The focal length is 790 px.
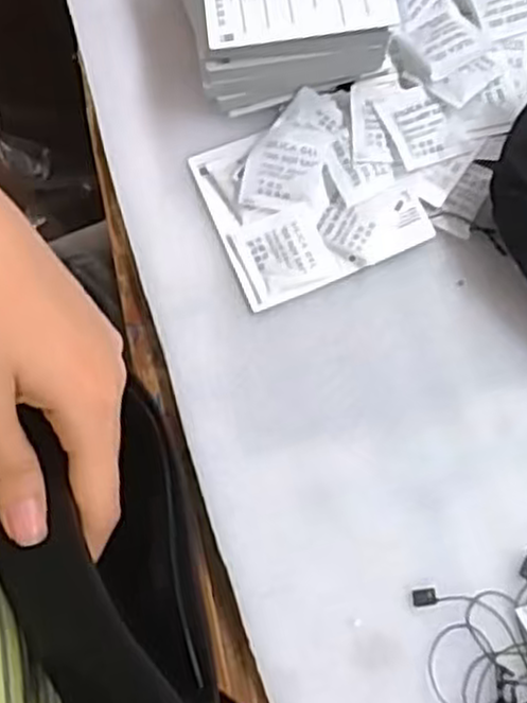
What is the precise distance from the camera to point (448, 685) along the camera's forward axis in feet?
1.18

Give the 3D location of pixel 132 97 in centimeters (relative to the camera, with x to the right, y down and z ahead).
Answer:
(-7.2, -14.0, 42.5)

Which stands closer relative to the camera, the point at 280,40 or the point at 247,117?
the point at 280,40

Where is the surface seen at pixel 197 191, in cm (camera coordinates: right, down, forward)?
(-3.4, -8.4, 40.9)

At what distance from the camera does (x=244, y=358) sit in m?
0.39

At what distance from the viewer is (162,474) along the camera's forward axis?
299 mm

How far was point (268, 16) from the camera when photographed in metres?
0.37

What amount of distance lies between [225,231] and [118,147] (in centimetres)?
7.9

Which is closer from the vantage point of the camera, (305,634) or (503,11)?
(305,634)

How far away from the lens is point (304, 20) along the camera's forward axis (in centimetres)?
36.5

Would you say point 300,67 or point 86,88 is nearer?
point 300,67

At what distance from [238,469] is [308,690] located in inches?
3.99

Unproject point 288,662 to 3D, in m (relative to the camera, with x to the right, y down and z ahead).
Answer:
(0.012, 0.138, 0.363)

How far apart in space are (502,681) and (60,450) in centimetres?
22.3

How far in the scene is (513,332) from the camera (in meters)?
0.39

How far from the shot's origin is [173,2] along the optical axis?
0.43 meters

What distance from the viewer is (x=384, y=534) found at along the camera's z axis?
37.3 centimetres

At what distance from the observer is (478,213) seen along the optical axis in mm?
398

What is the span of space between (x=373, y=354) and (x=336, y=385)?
0.079 feet

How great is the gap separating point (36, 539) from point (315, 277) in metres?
0.18

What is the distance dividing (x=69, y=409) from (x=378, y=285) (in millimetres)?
181
